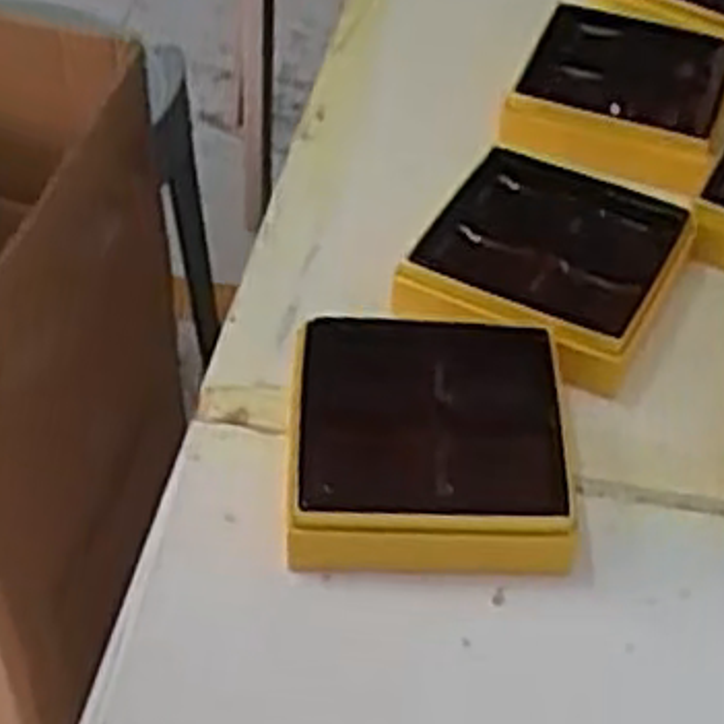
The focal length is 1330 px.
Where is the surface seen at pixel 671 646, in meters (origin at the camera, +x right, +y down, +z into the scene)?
(0.105, 0.096, 0.438)

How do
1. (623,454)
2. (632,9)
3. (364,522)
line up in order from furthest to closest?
(632,9) > (623,454) > (364,522)

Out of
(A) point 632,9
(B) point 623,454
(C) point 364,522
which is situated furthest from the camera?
(A) point 632,9

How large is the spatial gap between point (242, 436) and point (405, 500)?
8.4 cm

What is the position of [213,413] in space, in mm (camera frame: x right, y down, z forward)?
(-57, 20, 512)

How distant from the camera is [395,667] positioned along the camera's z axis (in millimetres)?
425

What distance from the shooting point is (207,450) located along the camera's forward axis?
1.598ft

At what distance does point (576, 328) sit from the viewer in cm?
51.0

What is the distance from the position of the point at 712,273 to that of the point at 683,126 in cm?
8.9

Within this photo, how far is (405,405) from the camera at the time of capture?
477 millimetres

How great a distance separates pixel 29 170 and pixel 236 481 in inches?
25.12

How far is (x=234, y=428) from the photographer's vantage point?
500 mm

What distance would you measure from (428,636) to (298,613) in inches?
1.75

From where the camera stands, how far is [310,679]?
0.423 m

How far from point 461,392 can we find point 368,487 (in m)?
0.063

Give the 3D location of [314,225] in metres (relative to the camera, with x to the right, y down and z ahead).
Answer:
(-0.021, -0.060, 0.595)

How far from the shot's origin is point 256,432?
0.503 meters

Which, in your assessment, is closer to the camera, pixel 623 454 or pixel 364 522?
pixel 364 522

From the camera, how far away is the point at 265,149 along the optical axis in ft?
6.911

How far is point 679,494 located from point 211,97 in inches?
71.25

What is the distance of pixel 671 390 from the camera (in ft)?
1.691

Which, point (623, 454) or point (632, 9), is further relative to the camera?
point (632, 9)
